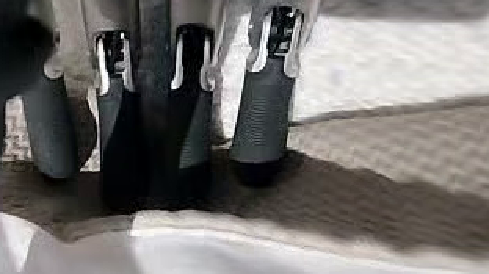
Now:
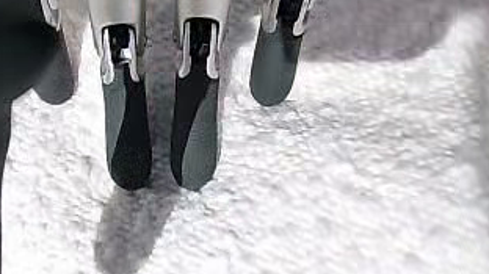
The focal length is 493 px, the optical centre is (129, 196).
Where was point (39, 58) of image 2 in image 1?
on the gripper
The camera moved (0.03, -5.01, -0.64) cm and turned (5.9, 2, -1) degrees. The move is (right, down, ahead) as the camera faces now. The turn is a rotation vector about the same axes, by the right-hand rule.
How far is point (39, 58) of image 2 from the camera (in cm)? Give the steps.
In image 1: it moves with the camera, so can't triangulate
Depth by eye: about 5.8 cm
